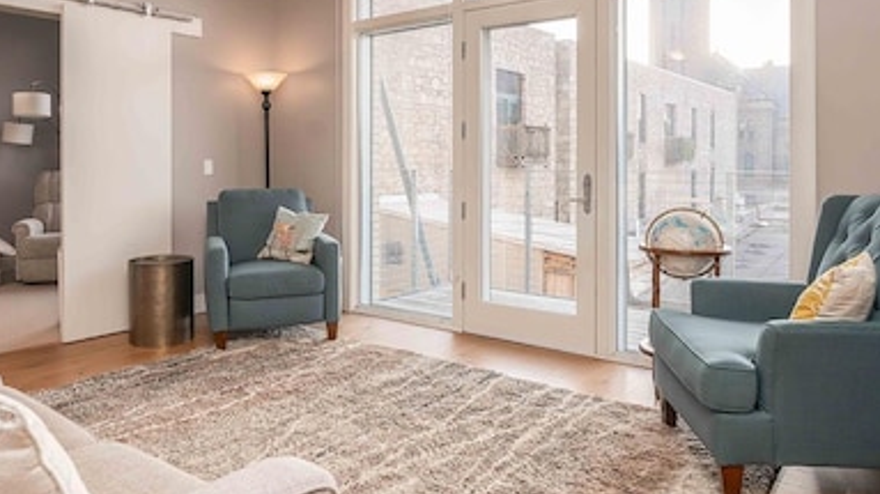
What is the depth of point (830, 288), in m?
2.209
